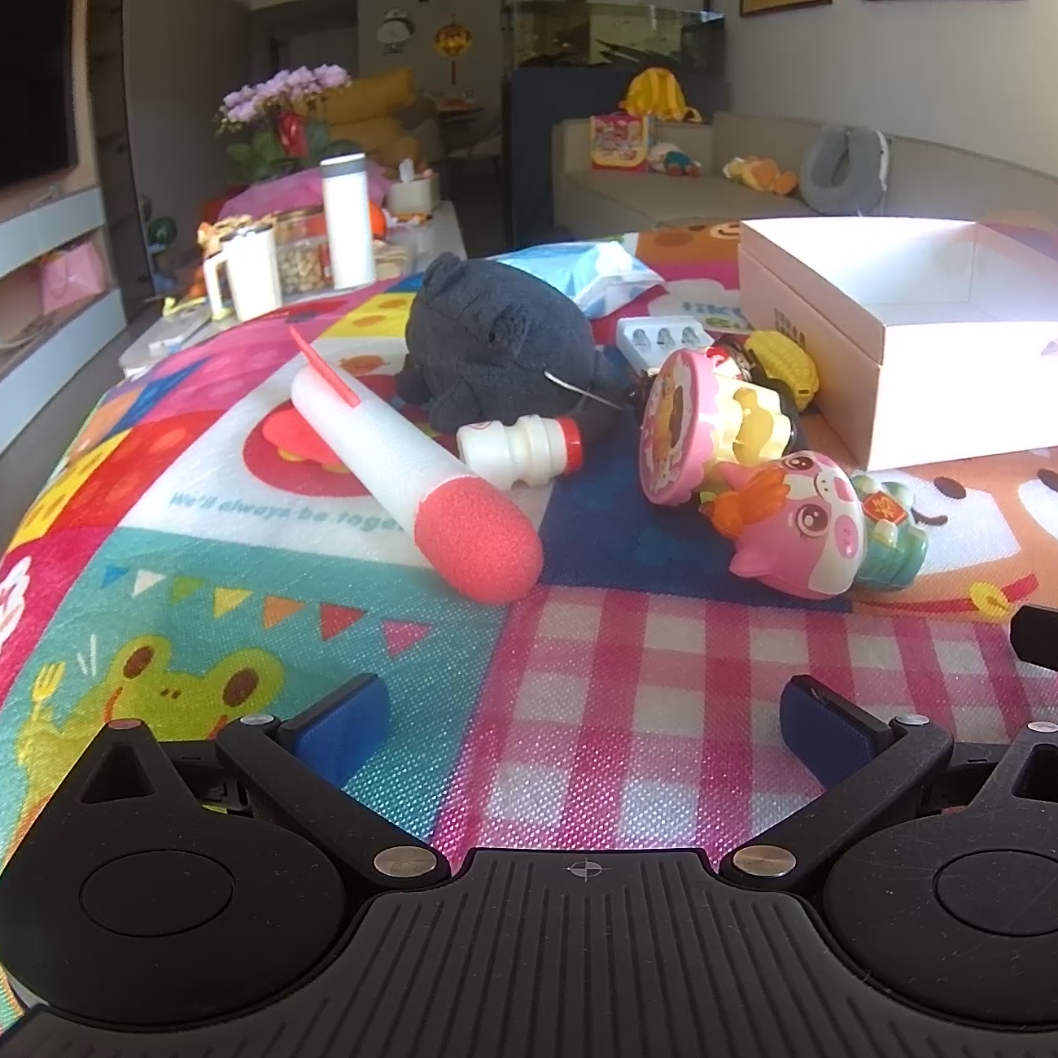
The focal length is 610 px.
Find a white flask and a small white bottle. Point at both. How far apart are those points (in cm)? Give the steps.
White flask: pixel (347, 218), depth ≈ 71.3 cm
Small white bottle: pixel (522, 450), depth ≈ 21.7 cm
Gap across the image ≈ 51.1 cm
Depth gap = 71.3 - 21.7 = 49.6 cm
Straight-line distance = sqrt(gap across the image^2 + depth gap^2) = sqrt(51.1^2 + 49.6^2) = 71.2 cm
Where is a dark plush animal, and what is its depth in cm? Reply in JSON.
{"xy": [502, 342], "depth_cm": 24.0}
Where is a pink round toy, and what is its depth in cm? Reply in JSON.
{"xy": [705, 426], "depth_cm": 19.0}
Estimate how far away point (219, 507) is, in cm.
22.3
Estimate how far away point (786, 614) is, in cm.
18.1
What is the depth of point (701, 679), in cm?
16.2
